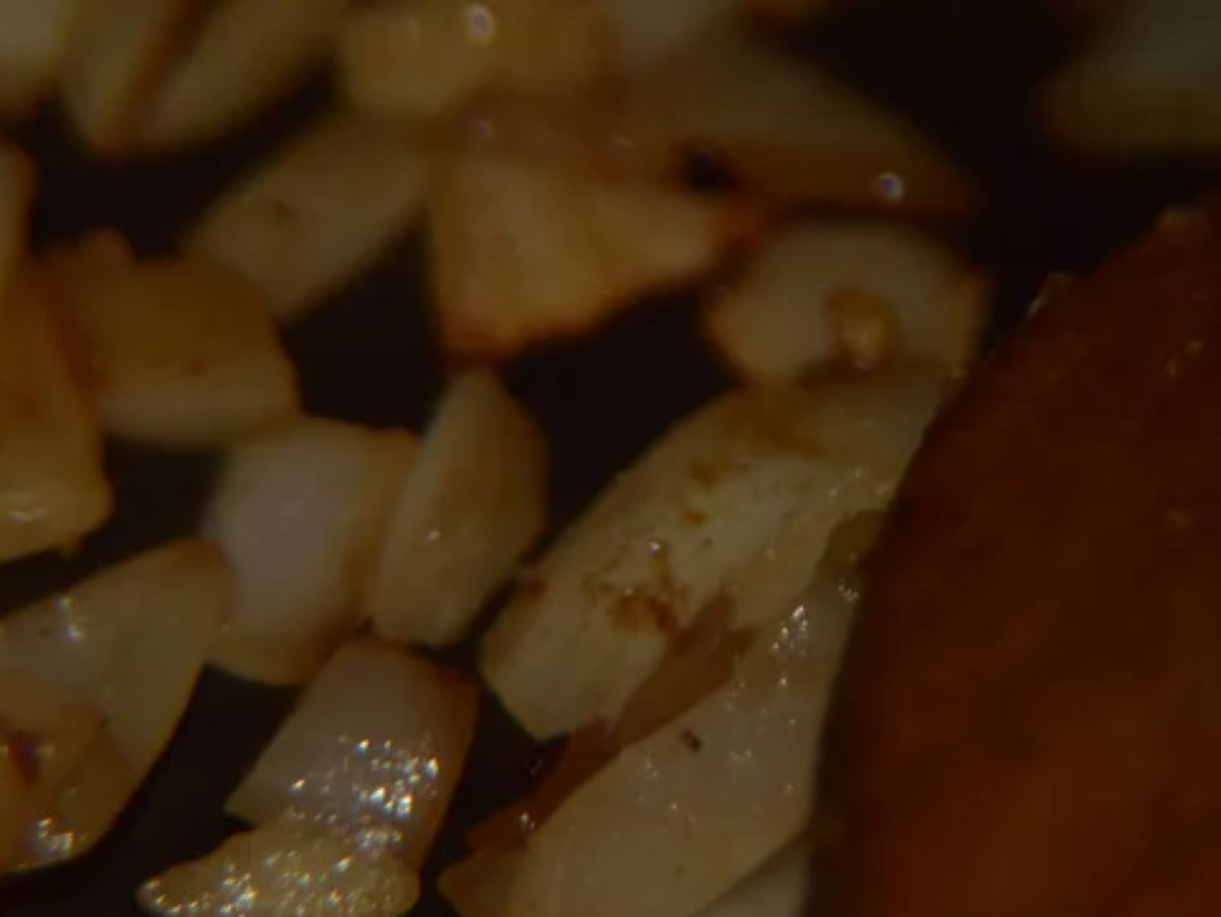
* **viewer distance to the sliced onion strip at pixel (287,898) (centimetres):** 13.5
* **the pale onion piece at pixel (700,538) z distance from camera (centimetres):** 13.8
